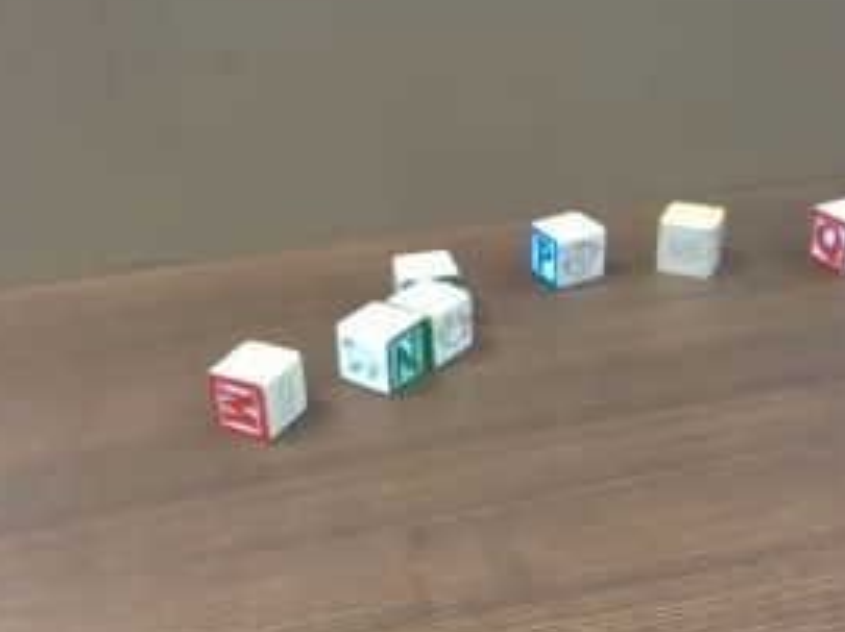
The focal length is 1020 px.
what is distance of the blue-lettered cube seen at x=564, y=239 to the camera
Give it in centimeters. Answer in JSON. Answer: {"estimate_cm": 54.0}
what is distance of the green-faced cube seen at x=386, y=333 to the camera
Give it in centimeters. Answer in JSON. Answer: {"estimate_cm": 46.2}
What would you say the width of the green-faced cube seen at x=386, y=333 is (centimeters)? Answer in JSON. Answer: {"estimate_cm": 4.2}
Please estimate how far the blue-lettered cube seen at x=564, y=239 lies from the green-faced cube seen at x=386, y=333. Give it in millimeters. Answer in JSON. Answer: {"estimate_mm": 134}
